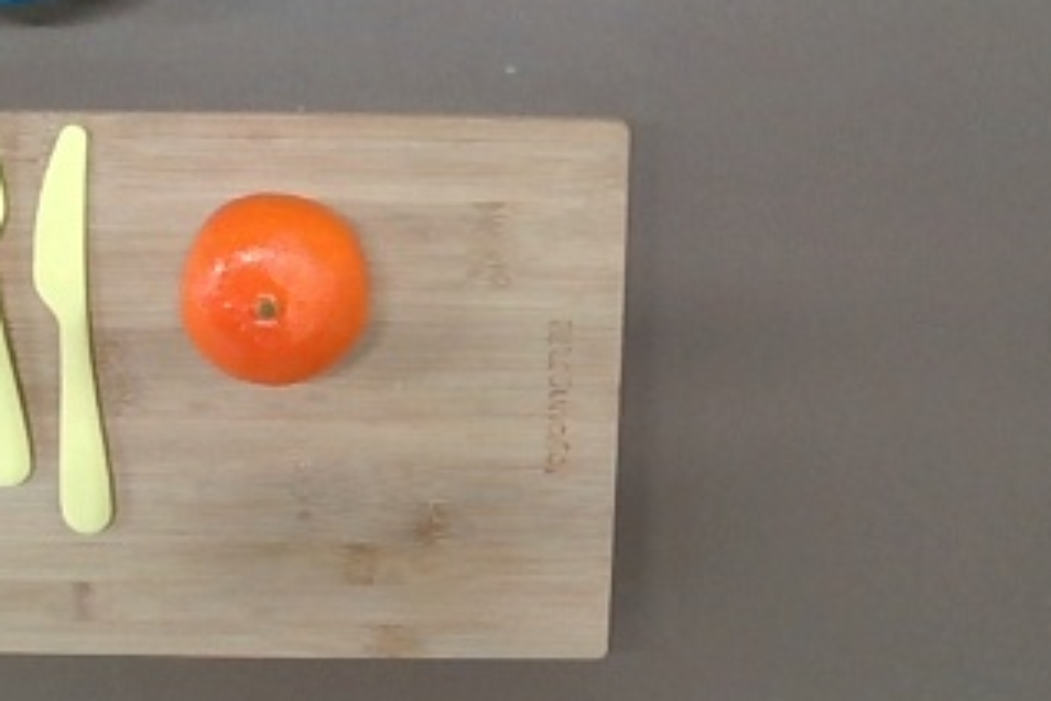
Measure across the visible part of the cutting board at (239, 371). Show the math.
Actual size: about 23.5 cm
Opposite edges: (236, 656), (243, 117)
Size in the image = sqrt((243 - 236)^2 + (656 - 117)^2) = 539 px
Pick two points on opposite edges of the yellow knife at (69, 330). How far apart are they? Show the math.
Actual size: about 16.7 cm
Opposite edges: (56, 138), (83, 530)
Size in the image = sqrt((83 - 56)^2 + (530 - 138)^2) = 393 px
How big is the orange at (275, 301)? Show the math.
Actual size: about 7.3 cm
Opposite edges: (275, 193), (275, 381)
Size in the image = 381 - 193 = 188 px
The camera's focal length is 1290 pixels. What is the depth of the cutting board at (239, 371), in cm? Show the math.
Depth = focal length * actual size / size in the image = 1290 * 23.5 / 539 = 56.2 cm
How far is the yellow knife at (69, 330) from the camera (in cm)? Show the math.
Depth = focal length * actual size / size in the image = 1290 * 16.7 / 393 = 54.8 cm
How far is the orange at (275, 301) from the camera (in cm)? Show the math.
Depth = focal length * actual size / size in the image = 1290 * 7.3 / 188 = 50.1 cm
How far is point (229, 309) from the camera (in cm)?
47.9
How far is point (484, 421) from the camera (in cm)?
54.6
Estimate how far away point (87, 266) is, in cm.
53.3
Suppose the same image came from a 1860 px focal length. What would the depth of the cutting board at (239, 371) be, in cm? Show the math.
Depth = focal length * actual size / size in the image = 1860 * 23.5 / 539 = 81.1 cm
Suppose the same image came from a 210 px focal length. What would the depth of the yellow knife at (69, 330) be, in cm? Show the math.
Depth = focal length * actual size / size in the image = 210 * 16.7 / 393 = 8.9 cm
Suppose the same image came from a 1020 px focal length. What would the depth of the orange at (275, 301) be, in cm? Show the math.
Depth = focal length * actual size / size in the image = 1020 * 7.3 / 188 = 39.6 cm
